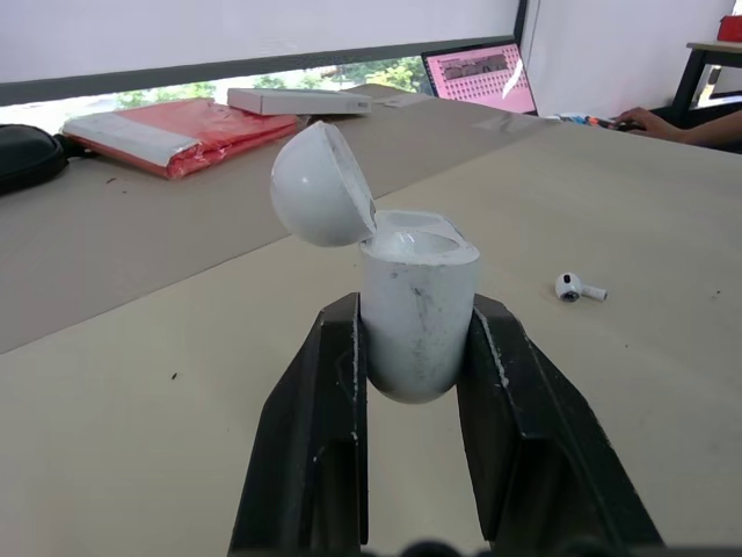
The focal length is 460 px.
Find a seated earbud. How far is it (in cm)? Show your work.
Position in the image: (570, 287)
Edges: (555, 287), (599, 287)
Span in the image = 599 - 555 = 44 px
Actual span ~ 2.4 cm
Depth = focal length * actual span / span in the image = 460 * 2.4 / 44 = 25.1 cm
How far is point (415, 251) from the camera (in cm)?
7.9
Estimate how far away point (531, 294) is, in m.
0.244
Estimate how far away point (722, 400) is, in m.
0.182
